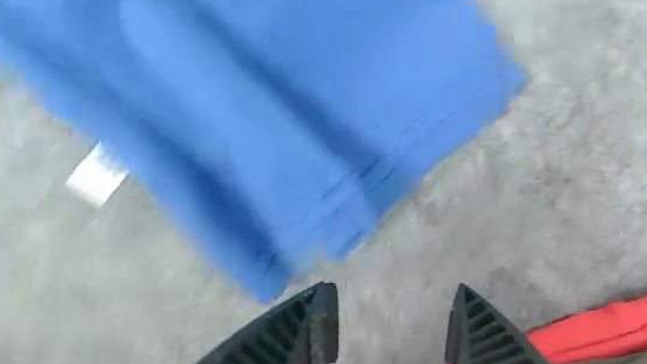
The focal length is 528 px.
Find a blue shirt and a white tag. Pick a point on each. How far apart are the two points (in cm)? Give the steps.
Blue shirt: at (248, 84), depth ≈ 19.8 cm
White tag: at (98, 174), depth ≈ 19.6 cm
Gap in the image plane ≈ 6.4 cm
Depth gap = 19.8 − 19.6 = 0.2 cm
Total distance = √(gap in the image plane² + depth gap²) = √(6.4² + 0.2²) = 6.4 cm
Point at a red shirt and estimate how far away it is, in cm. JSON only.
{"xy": [576, 342], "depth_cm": 24.8}
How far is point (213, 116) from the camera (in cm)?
19.9
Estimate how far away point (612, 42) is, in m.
0.227
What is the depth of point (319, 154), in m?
0.211
